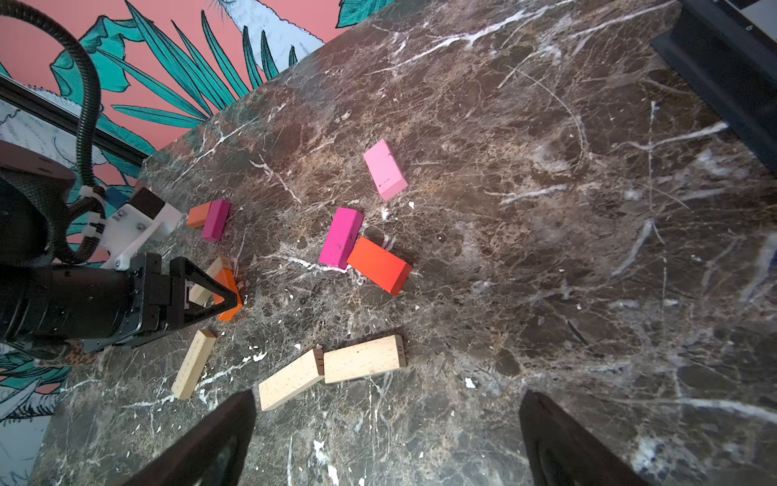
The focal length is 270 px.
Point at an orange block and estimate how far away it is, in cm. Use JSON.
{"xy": [378, 265], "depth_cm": 25.4}
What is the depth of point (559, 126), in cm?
22.9
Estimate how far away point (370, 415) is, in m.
0.231
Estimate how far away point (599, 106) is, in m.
0.219
